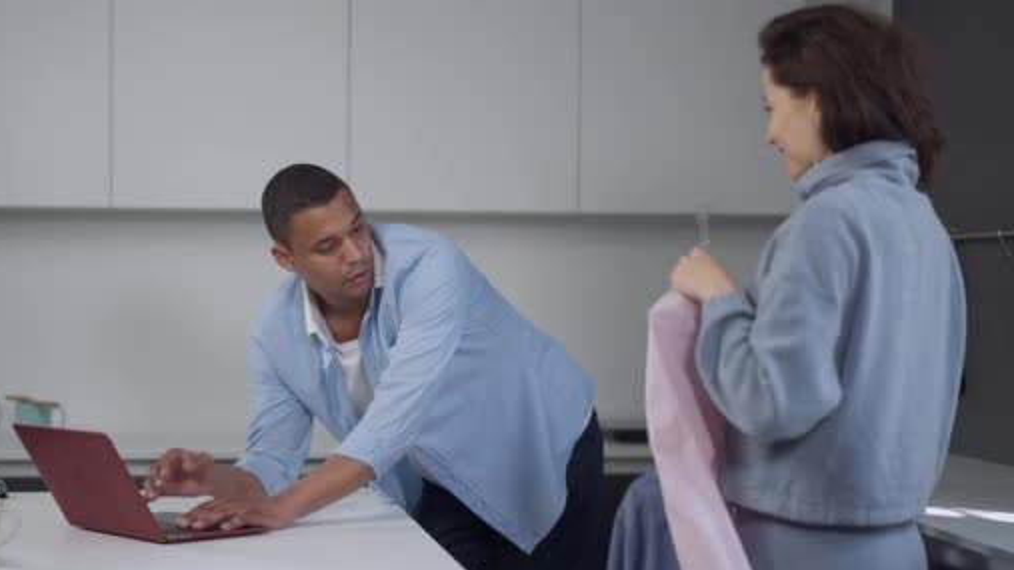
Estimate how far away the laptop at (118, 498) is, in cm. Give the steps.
Edge pixels: (14, 426), (263, 531)
Actual size: about 41.4 cm
Size in the image = sqrt((263 - 14)^2 + (531 - 426)^2) = 270 px
Focal length: about 1410 px
Distance = focal length * actual size / size in the image = 1410 * 41.4 / 270 = 216.2 cm
